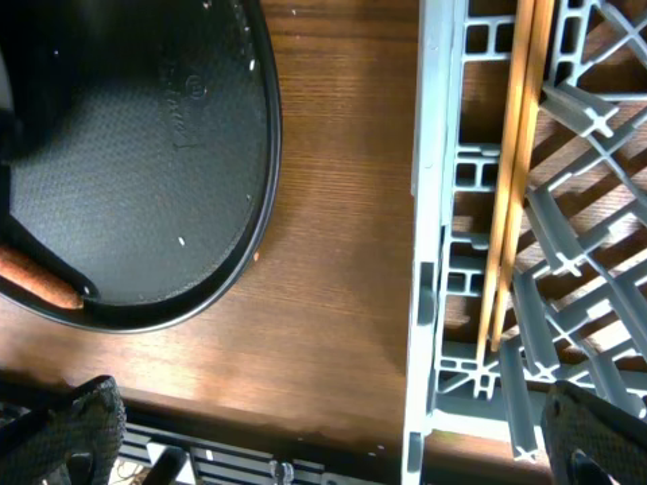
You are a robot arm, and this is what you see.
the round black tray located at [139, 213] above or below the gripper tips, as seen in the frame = Above.
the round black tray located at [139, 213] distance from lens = 326 millimeters.
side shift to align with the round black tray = Left by 141 millimeters.
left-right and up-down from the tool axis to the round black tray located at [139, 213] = Left by 141 millimeters; down by 45 millimeters.
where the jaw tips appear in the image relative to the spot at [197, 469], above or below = Above.
